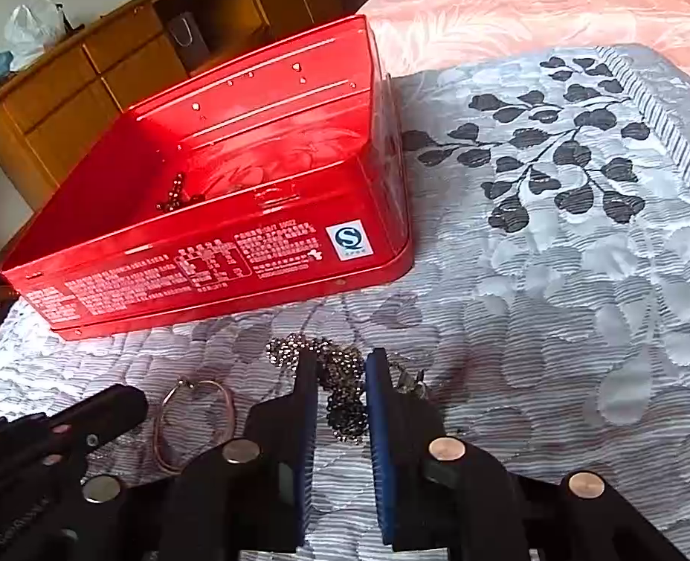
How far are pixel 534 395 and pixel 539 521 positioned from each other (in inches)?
3.54

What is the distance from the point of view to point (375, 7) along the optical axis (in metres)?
0.756

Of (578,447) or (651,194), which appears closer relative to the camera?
(578,447)

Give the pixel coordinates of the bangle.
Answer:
[192,423]

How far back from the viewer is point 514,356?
0.539ft

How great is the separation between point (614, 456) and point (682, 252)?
0.321ft

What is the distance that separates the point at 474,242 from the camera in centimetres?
21.1

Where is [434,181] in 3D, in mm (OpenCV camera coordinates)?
(51, -56, 253)

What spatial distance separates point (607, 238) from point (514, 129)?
11.0 cm

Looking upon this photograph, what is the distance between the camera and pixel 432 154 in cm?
27.1

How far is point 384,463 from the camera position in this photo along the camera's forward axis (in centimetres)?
8.0

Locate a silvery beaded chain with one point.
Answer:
(344, 401)

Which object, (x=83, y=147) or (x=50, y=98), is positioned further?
(x=83, y=147)

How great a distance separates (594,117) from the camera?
24.2 cm

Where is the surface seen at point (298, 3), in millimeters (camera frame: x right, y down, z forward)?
(-265, -1571, 2255)

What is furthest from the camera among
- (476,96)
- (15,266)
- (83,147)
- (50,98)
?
(83,147)

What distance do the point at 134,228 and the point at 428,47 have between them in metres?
0.617

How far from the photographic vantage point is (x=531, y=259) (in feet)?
0.627

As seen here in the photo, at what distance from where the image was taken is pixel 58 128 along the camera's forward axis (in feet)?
4.255

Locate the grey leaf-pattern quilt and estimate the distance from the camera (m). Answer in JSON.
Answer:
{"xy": [601, 334], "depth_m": 0.155}
